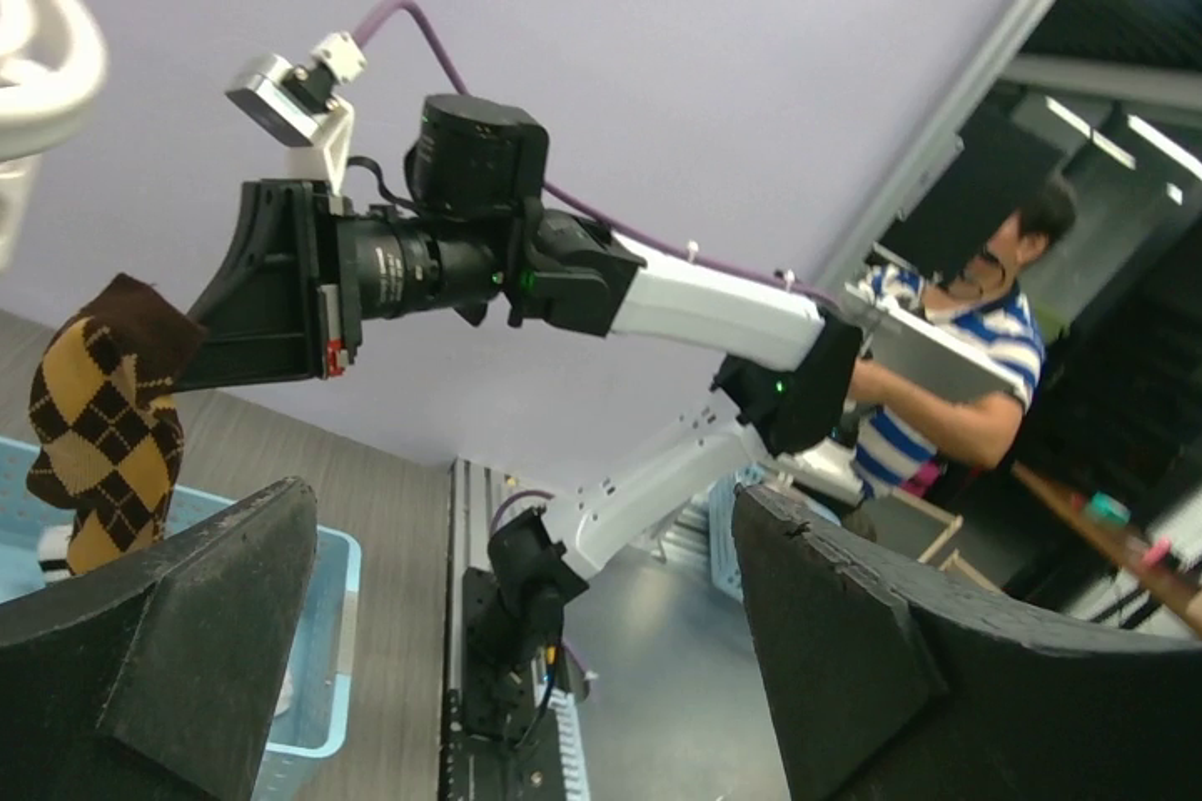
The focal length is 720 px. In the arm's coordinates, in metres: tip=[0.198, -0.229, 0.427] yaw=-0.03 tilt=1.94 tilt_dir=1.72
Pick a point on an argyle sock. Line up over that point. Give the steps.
Argyle sock: pixel (104, 418)
Going straight down, the gripper lands: below the image
Error right in the image ≈ -0.159 m
Error up in the image ≈ 0.185 m
Image right, in the arm's axes = (cos(yaw), sin(yaw)) = (cos(-0.03), sin(-0.03)) = (1.000, -0.030)
Image up, in the arm's axes = (-sin(yaw), cos(yaw)) = (0.030, 1.000)
Move = error right × image right + error up × image up = -0.159 × (1.000, -0.030) + 0.185 × (0.030, 1.000) = (-0.153, 0.190) m
New position = tip + move = (0.198, -0.229) + (-0.153, 0.190) = (0.045, -0.039) m
Length of the move = √((-0.153)² + 0.190²) = 0.244 m
Lined up to begin with (within 0.02 m)? 0.244 ≥ 0.02, so no
